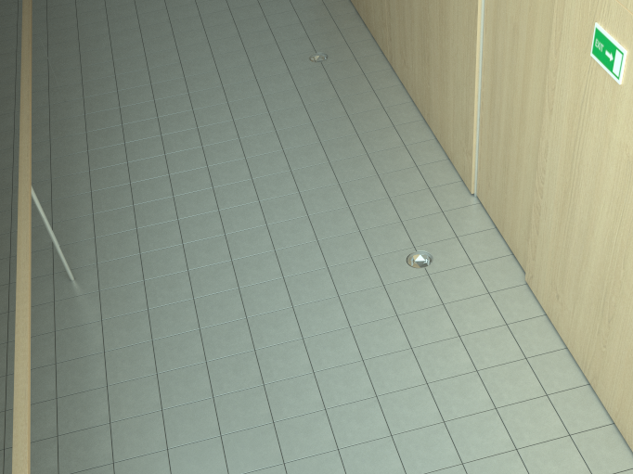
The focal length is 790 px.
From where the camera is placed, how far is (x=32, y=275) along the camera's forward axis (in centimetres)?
605

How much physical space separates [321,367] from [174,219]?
2.06 metres

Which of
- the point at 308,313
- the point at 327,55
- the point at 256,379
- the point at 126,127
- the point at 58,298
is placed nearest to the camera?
the point at 256,379

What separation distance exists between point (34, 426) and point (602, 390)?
3.44 m

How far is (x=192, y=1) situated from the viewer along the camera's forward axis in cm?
961

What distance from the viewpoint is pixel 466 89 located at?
19.4ft

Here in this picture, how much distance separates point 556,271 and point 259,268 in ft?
6.95

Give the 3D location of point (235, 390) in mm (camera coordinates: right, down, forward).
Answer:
(-512, 949, 4886)

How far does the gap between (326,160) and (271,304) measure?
5.72ft

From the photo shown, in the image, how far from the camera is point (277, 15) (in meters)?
9.10

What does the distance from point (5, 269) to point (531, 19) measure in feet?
13.3

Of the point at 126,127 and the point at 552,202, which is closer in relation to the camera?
the point at 552,202

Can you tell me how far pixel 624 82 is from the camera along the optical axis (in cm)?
372

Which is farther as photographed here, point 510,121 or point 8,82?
point 8,82

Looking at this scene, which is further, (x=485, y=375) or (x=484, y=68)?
(x=484, y=68)

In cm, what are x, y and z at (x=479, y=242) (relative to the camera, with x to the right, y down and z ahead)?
(117, 4, 576)

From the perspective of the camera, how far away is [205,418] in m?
4.73

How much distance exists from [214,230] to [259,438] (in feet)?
6.92

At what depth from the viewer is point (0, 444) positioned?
4.76m

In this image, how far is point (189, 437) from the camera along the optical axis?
4.63 metres

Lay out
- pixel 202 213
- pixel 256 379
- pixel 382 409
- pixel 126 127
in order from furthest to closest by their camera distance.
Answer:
pixel 126 127 > pixel 202 213 > pixel 256 379 > pixel 382 409

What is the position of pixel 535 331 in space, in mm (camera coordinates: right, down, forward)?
(1396, 590, 4990)

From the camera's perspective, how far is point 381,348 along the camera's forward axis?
503 centimetres
